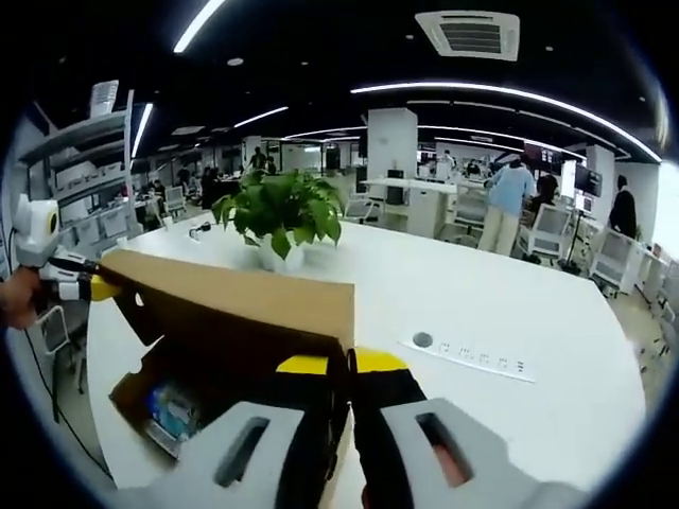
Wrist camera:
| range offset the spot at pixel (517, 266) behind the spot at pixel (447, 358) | 1.0 ft |
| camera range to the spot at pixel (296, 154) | 17.4 ft |
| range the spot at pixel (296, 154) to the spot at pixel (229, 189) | 9.9 ft |
